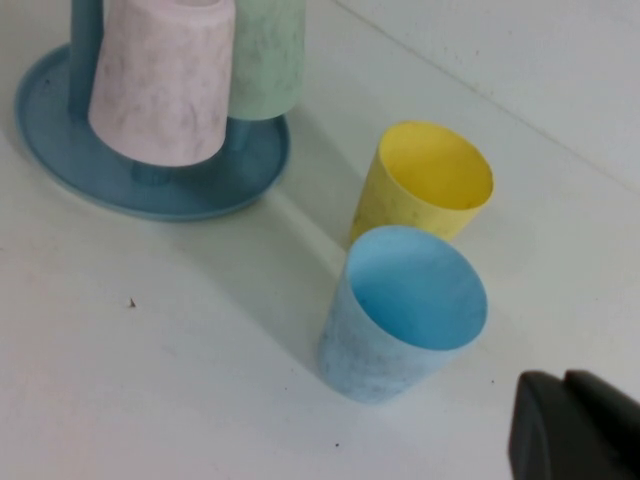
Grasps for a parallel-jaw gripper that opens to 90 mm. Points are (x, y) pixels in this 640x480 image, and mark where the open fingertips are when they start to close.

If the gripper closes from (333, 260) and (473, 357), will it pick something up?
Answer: Yes

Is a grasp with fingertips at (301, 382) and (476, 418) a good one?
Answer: No

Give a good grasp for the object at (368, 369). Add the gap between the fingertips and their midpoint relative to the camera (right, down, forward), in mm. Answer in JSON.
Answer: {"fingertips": [[330, 263], [468, 367]], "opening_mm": 90, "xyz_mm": [42, 33, 322]}

